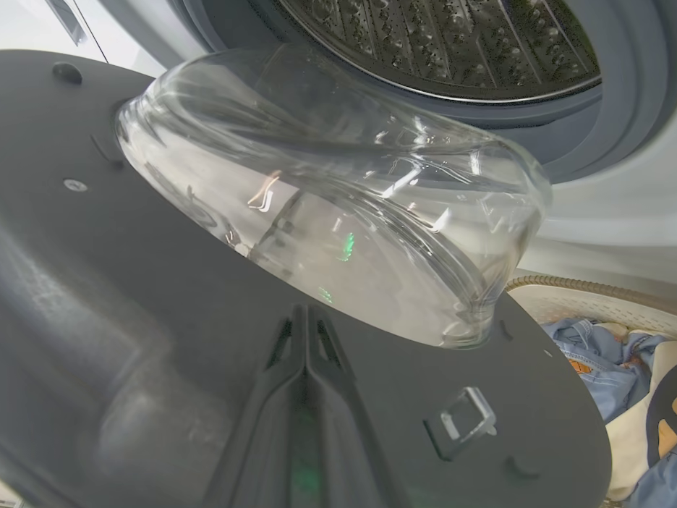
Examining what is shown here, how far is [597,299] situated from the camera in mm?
461

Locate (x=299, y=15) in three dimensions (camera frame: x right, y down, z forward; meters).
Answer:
(-0.038, -0.223, 0.350)

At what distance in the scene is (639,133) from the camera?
9.13 inches

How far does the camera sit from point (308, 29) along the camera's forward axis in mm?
360

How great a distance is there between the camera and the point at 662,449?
0.335 m

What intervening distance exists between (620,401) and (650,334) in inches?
3.32

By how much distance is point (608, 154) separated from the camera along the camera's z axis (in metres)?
0.268

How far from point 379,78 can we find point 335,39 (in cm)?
5.8

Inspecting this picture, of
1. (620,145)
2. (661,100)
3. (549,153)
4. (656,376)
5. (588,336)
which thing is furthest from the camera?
(588,336)

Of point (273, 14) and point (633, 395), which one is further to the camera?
point (633, 395)

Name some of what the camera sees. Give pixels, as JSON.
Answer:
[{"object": "bulging glass window", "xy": [338, 197]}, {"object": "small latch hook", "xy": [460, 423]}]

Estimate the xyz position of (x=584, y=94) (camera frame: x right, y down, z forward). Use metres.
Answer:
(0.183, -0.119, 0.297)

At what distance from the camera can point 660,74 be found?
0.180m

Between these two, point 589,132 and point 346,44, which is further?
point 346,44

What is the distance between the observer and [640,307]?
42.6 centimetres

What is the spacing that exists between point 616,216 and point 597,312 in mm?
189

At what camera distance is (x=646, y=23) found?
0.511ft

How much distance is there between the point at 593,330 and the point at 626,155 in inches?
10.37
